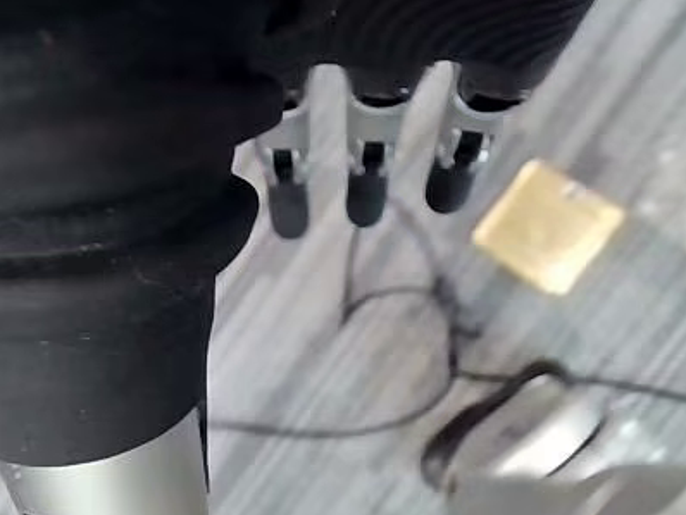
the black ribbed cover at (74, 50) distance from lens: 5 centimeters
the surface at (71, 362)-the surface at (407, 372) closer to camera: the surface at (71, 362)
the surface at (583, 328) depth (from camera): 56 centimeters
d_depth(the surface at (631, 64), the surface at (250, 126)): 53 centimeters
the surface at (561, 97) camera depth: 61 centimeters
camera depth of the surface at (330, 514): 58 centimeters
